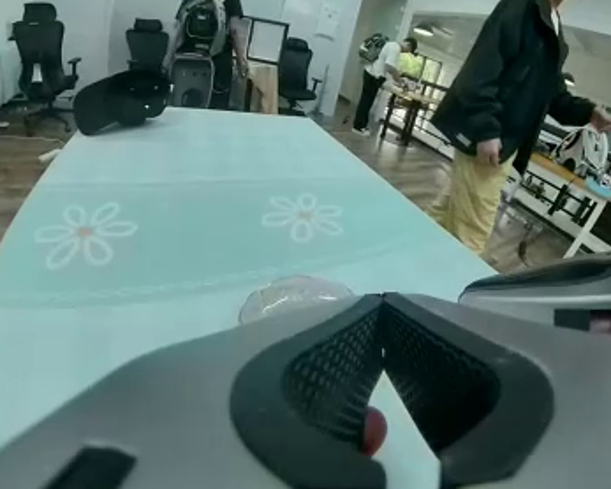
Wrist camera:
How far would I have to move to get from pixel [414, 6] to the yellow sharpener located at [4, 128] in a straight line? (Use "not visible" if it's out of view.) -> not visible
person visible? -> yes
